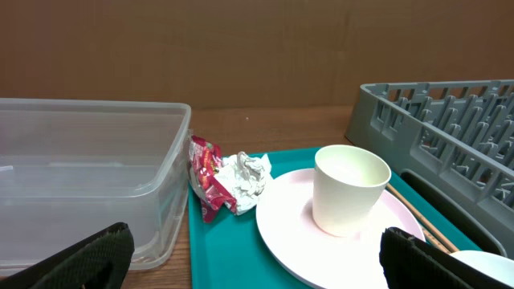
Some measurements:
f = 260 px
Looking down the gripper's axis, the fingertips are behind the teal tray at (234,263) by 11.4 cm.
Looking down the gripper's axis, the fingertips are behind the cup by 18.8 cm.
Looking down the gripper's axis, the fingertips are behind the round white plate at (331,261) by 11.9 cm.
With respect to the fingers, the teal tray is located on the left.
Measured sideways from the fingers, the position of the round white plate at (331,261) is 7.7 cm right.
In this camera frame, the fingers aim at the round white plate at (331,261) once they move down.
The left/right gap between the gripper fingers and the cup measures 11.1 cm right.
